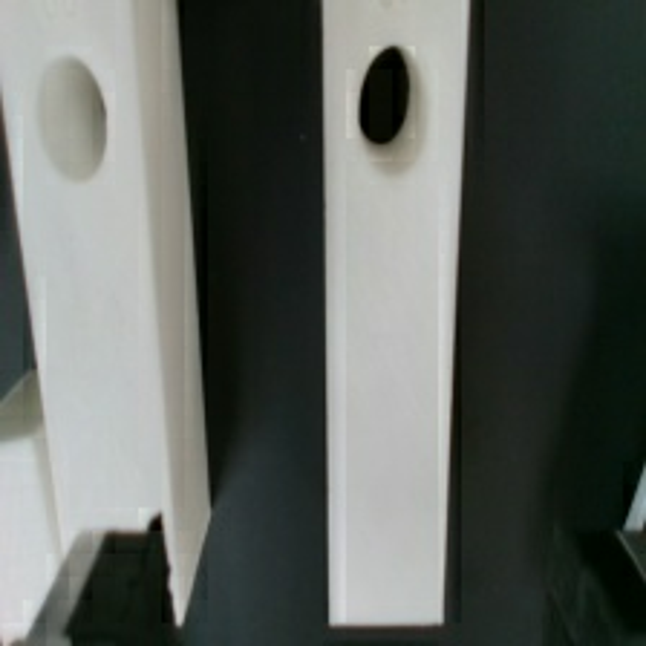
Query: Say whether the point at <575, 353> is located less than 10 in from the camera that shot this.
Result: Yes.
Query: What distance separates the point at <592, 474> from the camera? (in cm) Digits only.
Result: 14.9
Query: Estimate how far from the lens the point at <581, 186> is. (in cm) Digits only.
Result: 13.2
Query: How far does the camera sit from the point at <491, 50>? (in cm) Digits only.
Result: 12.6
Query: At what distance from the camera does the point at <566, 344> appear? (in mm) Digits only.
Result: 141
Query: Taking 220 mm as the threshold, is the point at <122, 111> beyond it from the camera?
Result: No.
